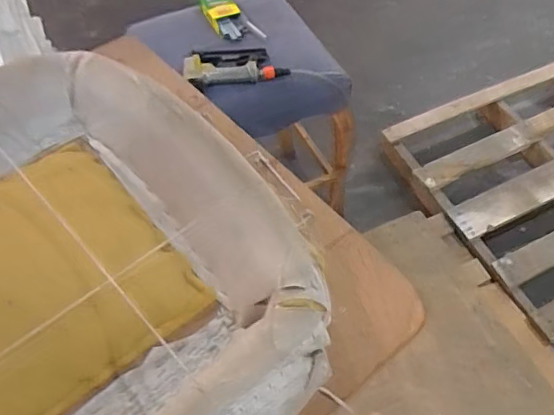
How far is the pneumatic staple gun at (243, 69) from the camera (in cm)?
128.3
